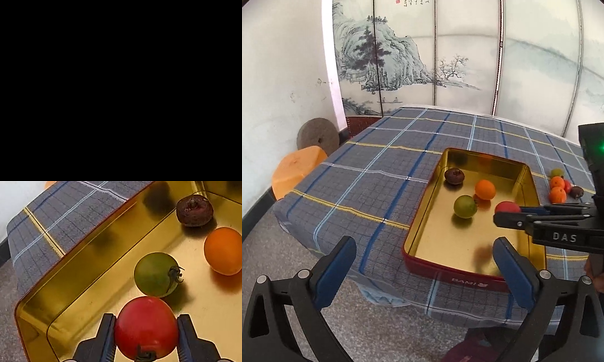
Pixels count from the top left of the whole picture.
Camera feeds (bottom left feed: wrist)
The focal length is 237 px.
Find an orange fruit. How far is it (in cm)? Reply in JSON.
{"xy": [224, 250], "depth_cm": 16.8}
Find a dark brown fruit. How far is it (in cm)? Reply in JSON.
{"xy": [195, 210], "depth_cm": 21.6}
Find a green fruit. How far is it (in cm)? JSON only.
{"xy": [156, 274], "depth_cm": 17.6}
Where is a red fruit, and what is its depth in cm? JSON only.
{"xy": [147, 328], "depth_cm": 10.3}
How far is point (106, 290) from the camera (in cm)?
22.4
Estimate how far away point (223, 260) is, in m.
0.17
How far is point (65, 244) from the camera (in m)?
0.30
